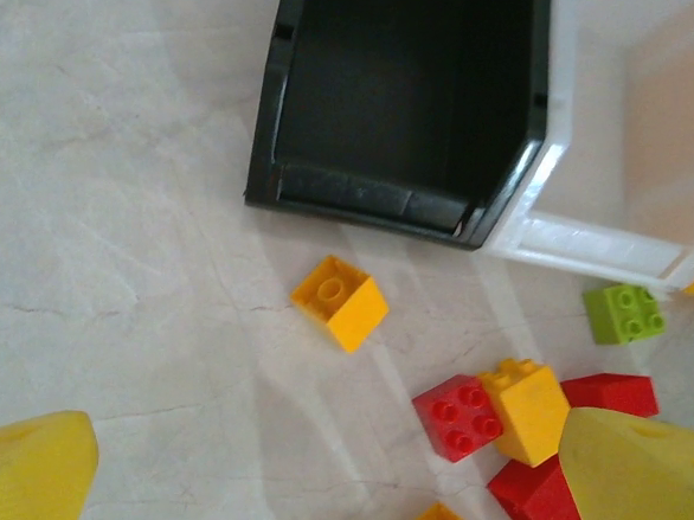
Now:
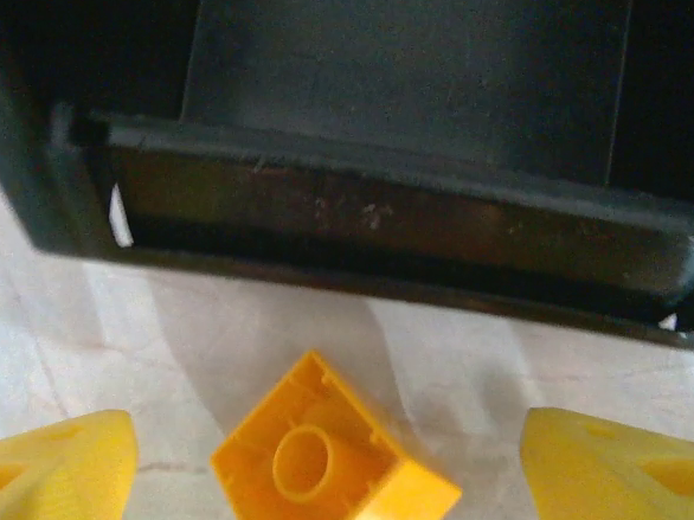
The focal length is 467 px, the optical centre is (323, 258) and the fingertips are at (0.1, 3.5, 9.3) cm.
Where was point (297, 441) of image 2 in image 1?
[327, 285]
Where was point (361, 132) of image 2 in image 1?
[358, 162]
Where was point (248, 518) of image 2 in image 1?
[308, 309]
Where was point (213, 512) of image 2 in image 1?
[285, 328]
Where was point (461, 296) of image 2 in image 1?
[384, 223]
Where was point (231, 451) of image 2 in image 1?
[300, 292]
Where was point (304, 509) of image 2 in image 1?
[331, 306]
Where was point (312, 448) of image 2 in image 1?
[332, 289]
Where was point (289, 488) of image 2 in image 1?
[324, 297]
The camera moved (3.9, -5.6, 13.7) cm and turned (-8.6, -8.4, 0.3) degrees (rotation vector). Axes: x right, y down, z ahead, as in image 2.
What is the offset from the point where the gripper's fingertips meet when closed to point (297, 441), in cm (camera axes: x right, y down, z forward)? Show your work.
In image 1: (327, 285)
Lens distortion: small
With the camera's turn undone = (327, 285) rotated by (8.6, 8.4, -0.3) degrees = (396, 214)
Shift in y = 214 − 441 = -227 px
Pixels from centre = 214 − 258 = -44 px
Depth = (focal length × move down − pixels from centre × move ahead) ÷ shift = (467 × (-5.6) − (-44) × 13.7) ÷ (-227) = (-2615.2 − (-602.8)) ÷ (-227) = -2012.4 ÷ (-227) = 8.9 cm
Right of the camera = (x − centre x) × depth ÷ focal length = (297 − 323) × 8.9 ÷ 467 = -0.5 cm
Down from the camera = (y − centre y) × depth ÷ focal length = (441 − 258) × 8.9 ÷ 467 = 3.5 cm
Offset = (right, down, depth) − fingertips = (-0.5, 3.5, 8.9) − (0.1, 3.5, 9.3) = (-0.6, 0.0, -0.4) cm
Would closing now pinch that exact spot? yes
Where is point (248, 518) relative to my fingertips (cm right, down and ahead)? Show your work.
In image 1: (308, 309)
Lens distortion: small
With the camera's turn undone = (308, 309) rotated by (8.6, 8.4, -0.3) degrees = (377, 239)
Shift in y = 239 − 518 = -279 px
Pixels from centre = 239 − 258 = -19 px
Depth = (focal length × move down − pixels from centre × move ahead) ÷ shift = (467 × (-5.6) − (-19) × 13.7) ÷ (-279) = (-2615.2 − (-260.3)) ÷ (-279) = -2354.9 ÷ (-279) = 8.4 cm
Right of the camera = (x − centre x) × depth ÷ focal length = (248 − 323) × 8.4 ÷ 467 = -1.3 cm
Down from the camera = (y − centre y) × depth ÷ focal length = (518 − 258) × 8.4 ÷ 467 = 4.7 cm
Offset = (right, down, depth) − fingertips = (-1.3, 4.7, 8.4) − (0.1, 3.5, 9.3) = (-1.4, 1.2, -0.9) cm
Would closing now pinch that exact spot? yes
